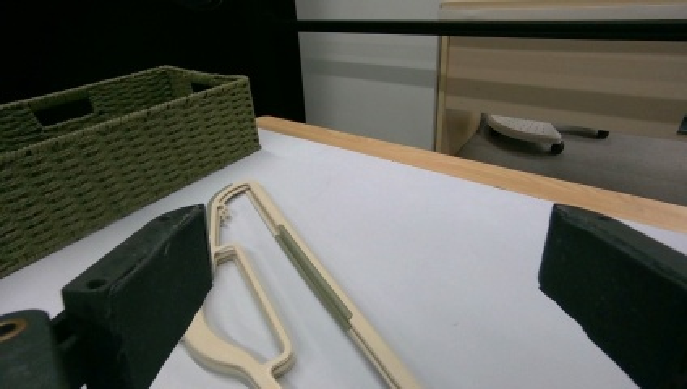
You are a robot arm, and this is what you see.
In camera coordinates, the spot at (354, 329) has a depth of 0.28 m.
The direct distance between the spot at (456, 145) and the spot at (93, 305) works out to 1.87 m.
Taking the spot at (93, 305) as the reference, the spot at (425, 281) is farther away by 0.27 m.
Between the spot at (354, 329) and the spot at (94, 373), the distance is 0.24 m.
